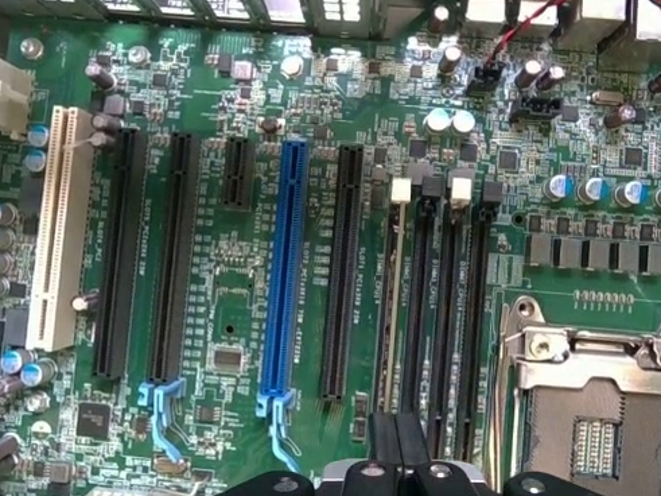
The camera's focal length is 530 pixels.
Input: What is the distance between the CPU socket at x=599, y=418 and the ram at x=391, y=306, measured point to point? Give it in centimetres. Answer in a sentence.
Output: The direct distance between the CPU socket at x=599, y=418 and the ram at x=391, y=306 works out to 8.5 cm.
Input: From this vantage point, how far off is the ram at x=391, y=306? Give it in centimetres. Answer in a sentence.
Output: From the viewpoint of this photo, the ram at x=391, y=306 is 19.3 cm away.
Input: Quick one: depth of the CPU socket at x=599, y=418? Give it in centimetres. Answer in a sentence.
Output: In this image, the depth of the CPU socket at x=599, y=418 is roughly 18.6 cm.
